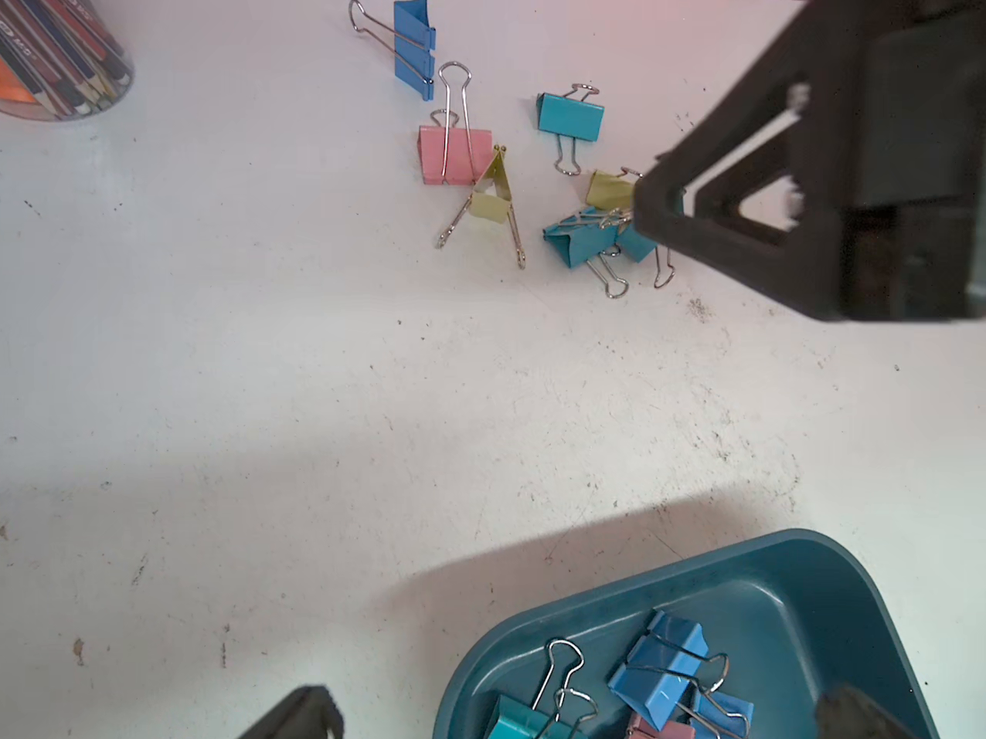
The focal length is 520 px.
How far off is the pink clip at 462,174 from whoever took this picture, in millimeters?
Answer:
377 millimeters
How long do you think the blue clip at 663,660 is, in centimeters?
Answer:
5.6 centimeters
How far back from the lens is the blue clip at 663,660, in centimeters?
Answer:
28.8 centimeters
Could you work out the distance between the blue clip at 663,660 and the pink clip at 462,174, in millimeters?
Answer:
333 millimeters
